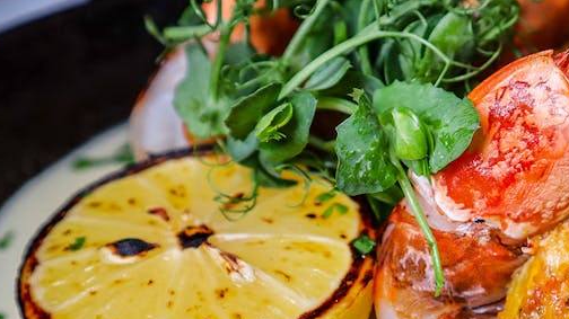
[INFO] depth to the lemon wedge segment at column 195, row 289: 28.5 cm
